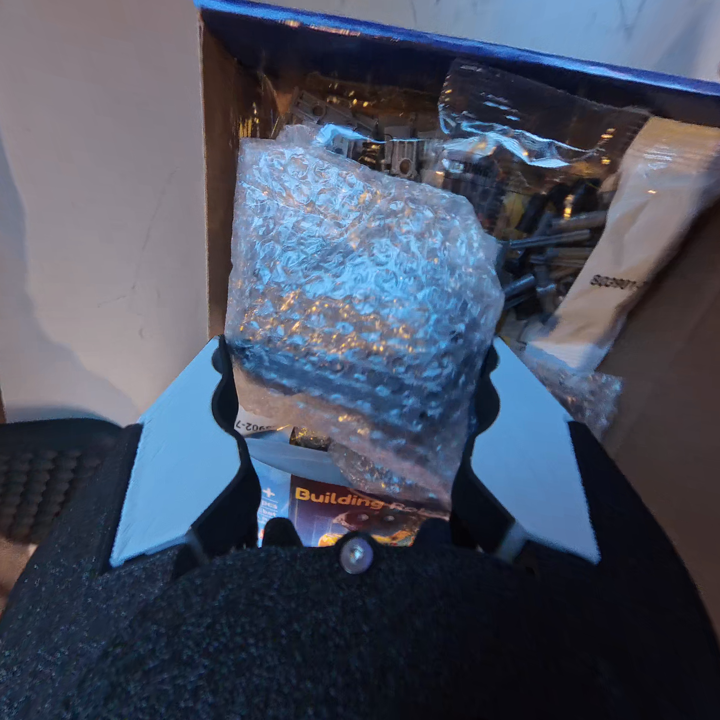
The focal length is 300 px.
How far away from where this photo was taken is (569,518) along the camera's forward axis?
6.1 centimetres

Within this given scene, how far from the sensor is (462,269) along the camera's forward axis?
0.113 meters

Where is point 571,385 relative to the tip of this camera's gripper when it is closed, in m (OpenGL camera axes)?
(0.109, -0.028, -0.004)

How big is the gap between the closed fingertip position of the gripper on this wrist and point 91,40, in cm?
20.7

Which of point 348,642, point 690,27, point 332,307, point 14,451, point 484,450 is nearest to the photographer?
point 348,642

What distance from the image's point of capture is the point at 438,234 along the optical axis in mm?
112

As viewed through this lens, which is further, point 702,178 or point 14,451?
point 14,451

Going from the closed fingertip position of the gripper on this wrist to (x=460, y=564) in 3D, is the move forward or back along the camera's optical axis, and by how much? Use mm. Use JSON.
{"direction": "back", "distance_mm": 102}

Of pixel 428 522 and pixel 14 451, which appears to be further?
pixel 14 451

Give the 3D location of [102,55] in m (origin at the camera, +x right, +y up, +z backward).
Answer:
(-0.136, 0.161, -0.160)

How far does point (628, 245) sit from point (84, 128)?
0.292 m

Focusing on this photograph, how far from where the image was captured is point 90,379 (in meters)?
0.237

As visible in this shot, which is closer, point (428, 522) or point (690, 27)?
point (428, 522)

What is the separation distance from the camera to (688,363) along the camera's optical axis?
0.427ft

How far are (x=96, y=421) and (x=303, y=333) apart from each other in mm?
242

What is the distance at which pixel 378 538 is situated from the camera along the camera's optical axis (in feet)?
0.655

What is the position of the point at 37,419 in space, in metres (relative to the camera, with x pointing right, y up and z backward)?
(-0.272, -0.050, -0.255)

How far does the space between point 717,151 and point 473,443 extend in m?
0.162

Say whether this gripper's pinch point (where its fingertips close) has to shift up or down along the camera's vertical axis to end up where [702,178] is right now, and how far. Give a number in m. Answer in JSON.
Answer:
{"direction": "up", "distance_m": 0.061}

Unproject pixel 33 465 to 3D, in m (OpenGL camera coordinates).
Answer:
(-0.266, -0.086, -0.246)

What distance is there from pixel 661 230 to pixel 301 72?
0.172 metres

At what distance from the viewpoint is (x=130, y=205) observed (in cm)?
18.7

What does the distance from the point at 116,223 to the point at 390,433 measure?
0.703 feet

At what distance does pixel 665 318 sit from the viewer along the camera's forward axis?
0.477ft

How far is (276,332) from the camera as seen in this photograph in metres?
0.118

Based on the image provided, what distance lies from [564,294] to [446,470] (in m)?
0.105

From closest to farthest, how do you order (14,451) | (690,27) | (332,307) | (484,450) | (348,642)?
1. (348,642)
2. (484,450)
3. (332,307)
4. (690,27)
5. (14,451)
